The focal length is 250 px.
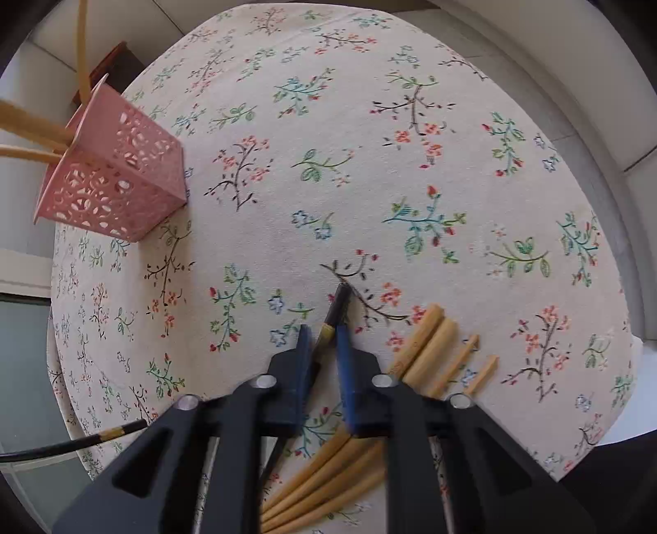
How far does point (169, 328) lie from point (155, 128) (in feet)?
0.486

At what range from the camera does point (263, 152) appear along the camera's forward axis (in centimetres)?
14.8

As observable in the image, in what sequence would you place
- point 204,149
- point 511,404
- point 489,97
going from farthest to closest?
1. point 204,149
2. point 489,97
3. point 511,404

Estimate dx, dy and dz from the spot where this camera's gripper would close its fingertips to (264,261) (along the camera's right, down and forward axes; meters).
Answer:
(-0.034, -0.042, 0.008)

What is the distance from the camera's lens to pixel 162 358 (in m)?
0.148

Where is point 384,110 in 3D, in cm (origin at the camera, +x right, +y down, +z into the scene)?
(3.8, -10.1, 13.3)

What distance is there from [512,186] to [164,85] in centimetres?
35.2

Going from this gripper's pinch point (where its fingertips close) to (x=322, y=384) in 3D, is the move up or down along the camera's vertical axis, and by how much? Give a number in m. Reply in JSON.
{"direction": "down", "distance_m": 0.022}

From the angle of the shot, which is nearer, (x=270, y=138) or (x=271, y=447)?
(x=271, y=447)

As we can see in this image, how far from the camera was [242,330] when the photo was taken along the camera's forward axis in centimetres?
13.6

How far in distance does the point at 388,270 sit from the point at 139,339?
189mm

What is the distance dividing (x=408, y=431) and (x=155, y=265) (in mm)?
188

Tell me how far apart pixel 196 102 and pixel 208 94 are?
0.014 metres

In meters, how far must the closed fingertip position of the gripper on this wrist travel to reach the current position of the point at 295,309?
0.023

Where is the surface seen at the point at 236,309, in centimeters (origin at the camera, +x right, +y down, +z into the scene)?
(-5.0, 2.2, 13.8)

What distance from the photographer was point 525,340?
0.330ft

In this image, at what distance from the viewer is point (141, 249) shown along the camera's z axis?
16.6cm

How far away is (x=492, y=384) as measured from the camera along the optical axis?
102mm

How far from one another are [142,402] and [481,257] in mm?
265

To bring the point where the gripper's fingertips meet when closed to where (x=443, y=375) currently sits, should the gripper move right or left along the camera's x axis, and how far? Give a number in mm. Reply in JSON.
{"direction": "right", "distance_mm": 58}

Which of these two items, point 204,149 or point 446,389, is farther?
point 204,149

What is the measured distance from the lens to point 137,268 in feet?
0.540

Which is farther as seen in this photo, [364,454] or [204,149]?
[204,149]

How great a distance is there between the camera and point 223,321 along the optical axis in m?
0.140

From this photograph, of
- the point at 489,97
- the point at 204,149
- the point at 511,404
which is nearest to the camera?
the point at 511,404

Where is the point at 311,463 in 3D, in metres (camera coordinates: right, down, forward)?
(-0.007, 0.109, 0.113)

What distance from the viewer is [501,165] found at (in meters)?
0.113
